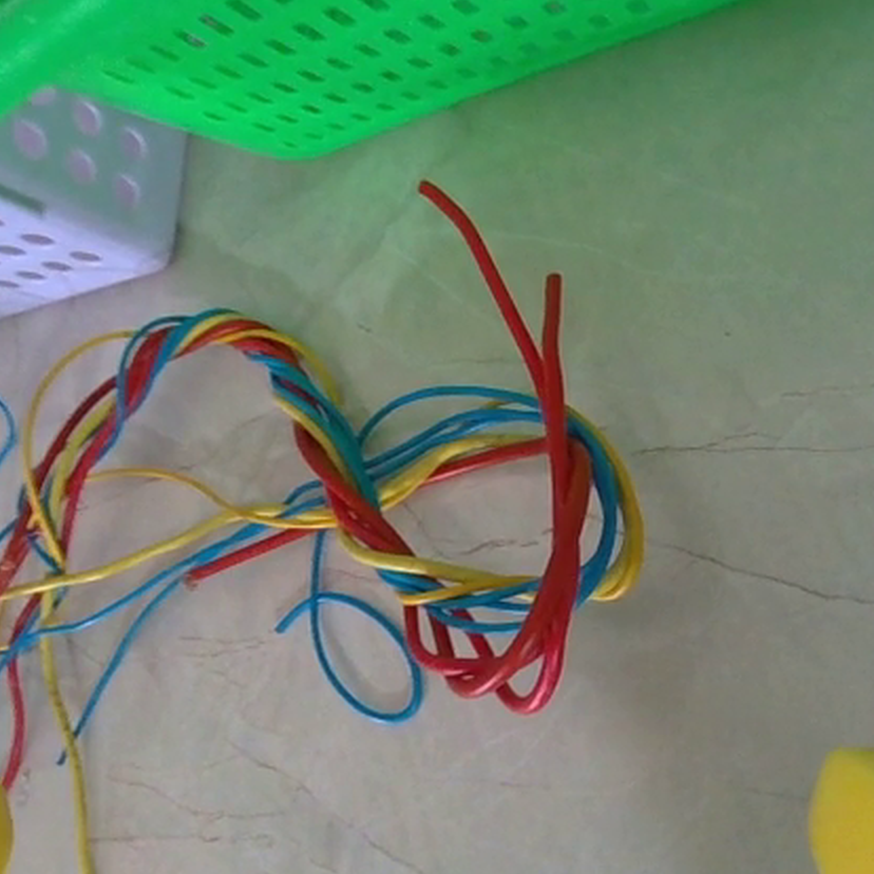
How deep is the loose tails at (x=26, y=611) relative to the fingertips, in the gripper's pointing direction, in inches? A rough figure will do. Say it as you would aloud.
six inches
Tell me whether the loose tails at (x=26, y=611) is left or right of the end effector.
left
